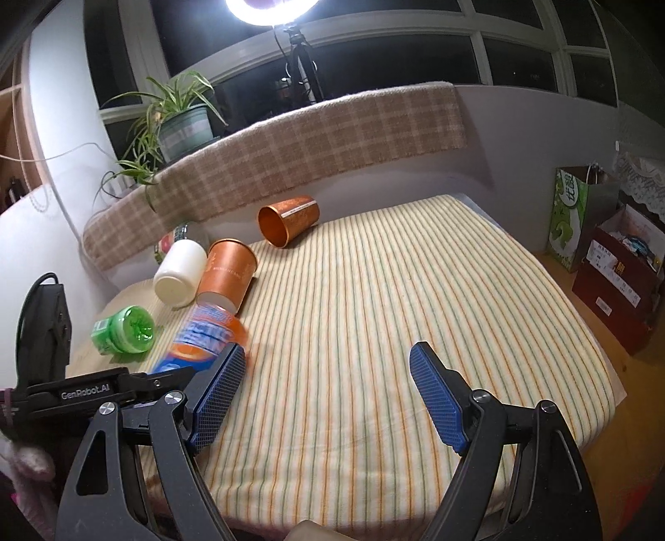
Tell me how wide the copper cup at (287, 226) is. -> 57 mm.
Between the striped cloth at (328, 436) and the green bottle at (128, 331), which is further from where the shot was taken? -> The green bottle.
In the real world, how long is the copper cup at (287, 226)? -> 101 mm.
